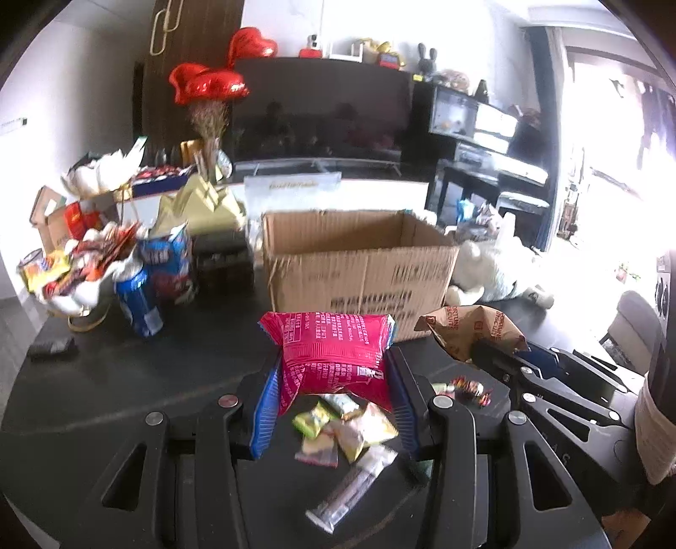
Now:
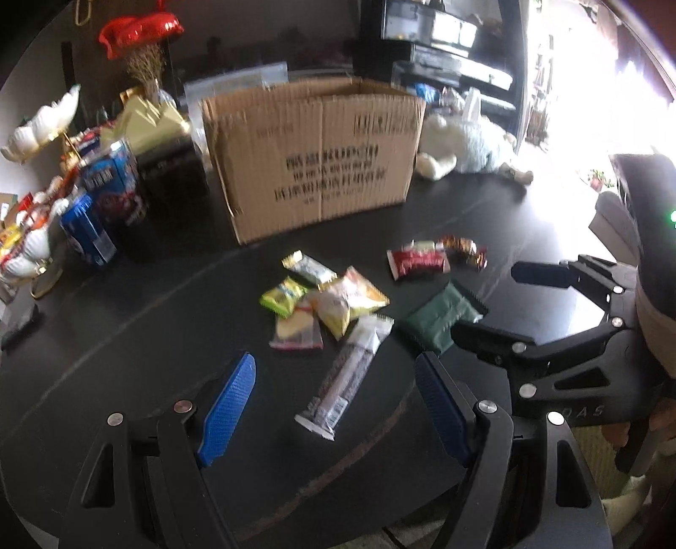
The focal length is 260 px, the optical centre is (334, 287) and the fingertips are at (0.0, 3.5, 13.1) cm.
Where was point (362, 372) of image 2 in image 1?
[364, 489]
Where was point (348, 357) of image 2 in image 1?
[355, 477]
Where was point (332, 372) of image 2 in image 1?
[341, 486]
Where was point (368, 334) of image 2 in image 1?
[374, 462]
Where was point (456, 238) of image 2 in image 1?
[466, 380]
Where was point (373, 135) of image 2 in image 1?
[408, 282]
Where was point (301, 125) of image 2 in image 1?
[347, 273]
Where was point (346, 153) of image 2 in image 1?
[383, 297]
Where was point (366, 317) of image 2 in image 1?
[376, 447]
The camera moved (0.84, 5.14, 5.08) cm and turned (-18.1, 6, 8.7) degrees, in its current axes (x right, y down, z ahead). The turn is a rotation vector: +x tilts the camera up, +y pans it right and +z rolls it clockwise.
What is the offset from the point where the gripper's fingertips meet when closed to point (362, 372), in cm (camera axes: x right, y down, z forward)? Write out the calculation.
In image 1: (364, 489)
Lens distortion: too large to triangulate
Depth ≈ 18.7 cm
Right of the camera ≈ 2.1 cm
Down from the camera ≈ 6.4 cm
Offset = (right, down, depth) − fingertips = (2.1, 6.4, 18.7) − (0.0, 3.5, 13.1) = (2.1, 2.9, 5.6) cm
Between the fingers? no
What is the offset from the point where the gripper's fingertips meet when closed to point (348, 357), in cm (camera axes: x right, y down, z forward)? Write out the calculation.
In image 1: (355, 477)
Lens distortion: too large to triangulate
Depth ≈ 19.1 cm
Right of the camera ≈ 1.0 cm
Down from the camera ≈ 5.3 cm
Offset = (right, down, depth) − fingertips = (1.0, 5.3, 19.1) − (0.0, 3.5, 13.1) = (1.0, 1.8, 6.0) cm
Between the fingers? no
